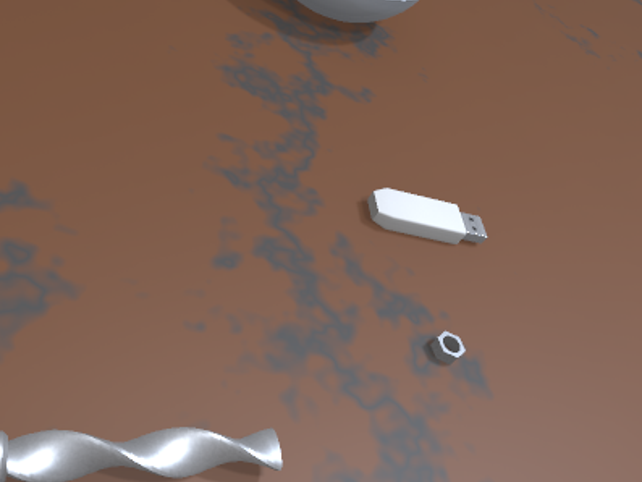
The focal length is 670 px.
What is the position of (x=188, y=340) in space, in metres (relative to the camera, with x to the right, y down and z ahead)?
(-0.041, 0.030, 0.200)

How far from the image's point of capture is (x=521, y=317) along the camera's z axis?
27.4 centimetres

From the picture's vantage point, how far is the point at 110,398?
177 millimetres

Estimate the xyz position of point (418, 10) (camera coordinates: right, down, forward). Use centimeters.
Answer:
(5.9, -14.3, 43.0)

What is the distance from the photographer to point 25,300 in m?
0.18

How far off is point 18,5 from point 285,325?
7.01 inches

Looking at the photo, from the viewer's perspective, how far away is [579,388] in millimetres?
261

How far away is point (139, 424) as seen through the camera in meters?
0.18

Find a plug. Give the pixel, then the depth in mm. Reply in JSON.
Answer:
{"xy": [424, 217], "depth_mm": 278}

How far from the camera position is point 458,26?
438 millimetres

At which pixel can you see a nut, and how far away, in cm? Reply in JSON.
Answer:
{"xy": [451, 343], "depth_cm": 24.5}

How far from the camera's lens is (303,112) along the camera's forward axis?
1.003ft

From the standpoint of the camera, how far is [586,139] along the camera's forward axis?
0.41 metres
